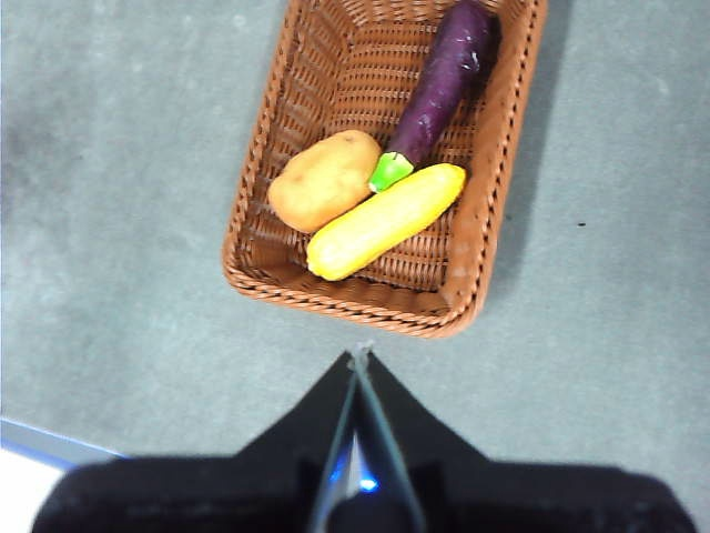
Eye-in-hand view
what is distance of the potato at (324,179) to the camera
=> 35.2 centimeters
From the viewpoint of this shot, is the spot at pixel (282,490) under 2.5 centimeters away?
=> No
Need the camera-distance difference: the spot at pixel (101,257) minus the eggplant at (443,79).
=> 9.6 centimeters
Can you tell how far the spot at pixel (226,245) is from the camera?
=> 36.6 centimeters
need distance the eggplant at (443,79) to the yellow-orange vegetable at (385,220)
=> 11.0 centimeters
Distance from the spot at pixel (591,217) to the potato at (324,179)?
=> 20.2 centimeters
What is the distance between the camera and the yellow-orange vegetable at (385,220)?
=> 35.7 centimeters
